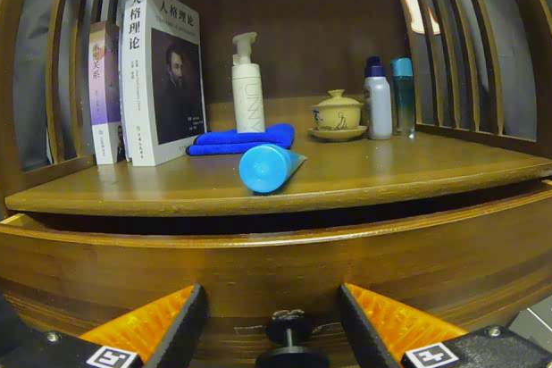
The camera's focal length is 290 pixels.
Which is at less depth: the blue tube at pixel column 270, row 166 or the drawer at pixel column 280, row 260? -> The drawer
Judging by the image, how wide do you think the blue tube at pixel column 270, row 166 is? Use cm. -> 3.3cm
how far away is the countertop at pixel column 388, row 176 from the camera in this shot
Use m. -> 0.208m
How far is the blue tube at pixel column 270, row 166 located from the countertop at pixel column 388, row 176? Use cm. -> 9.3cm
